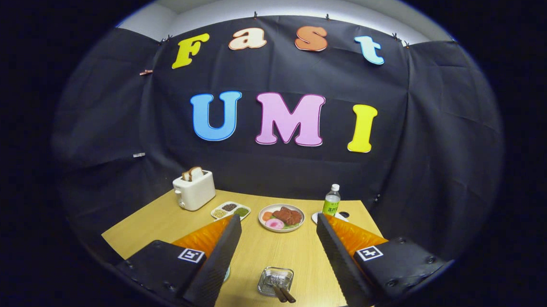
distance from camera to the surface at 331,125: 73.1 centimeters
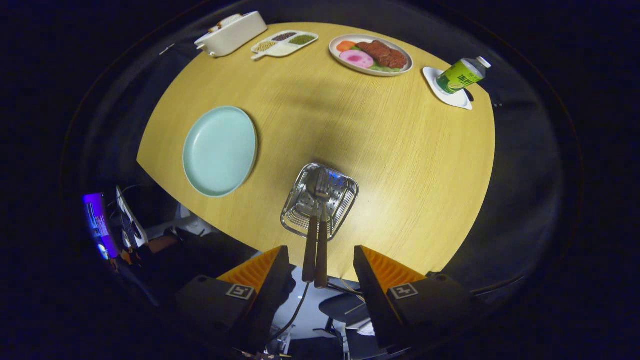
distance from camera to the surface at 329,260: 30.3 centimeters
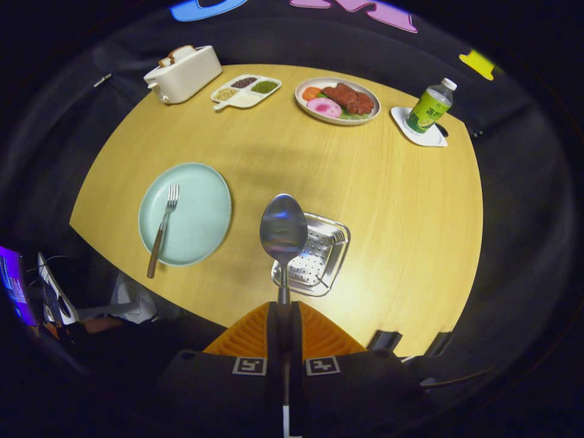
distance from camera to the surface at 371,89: 41.8 centimeters
